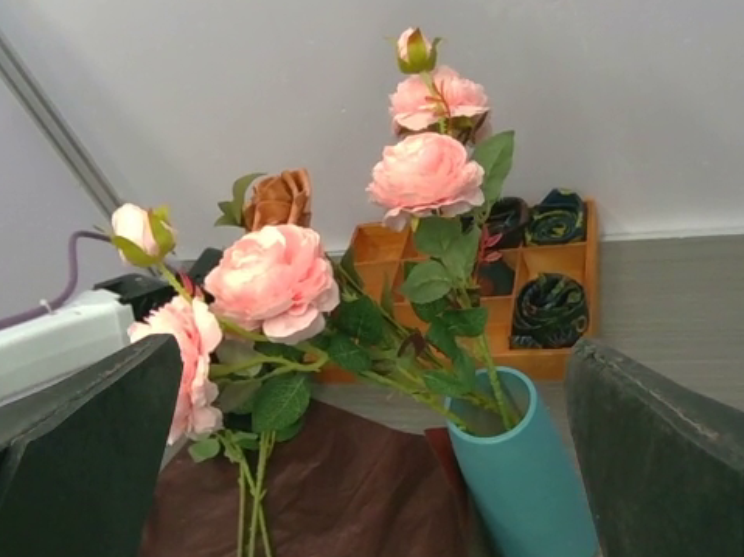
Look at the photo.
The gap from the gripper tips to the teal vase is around 37.6 cm.
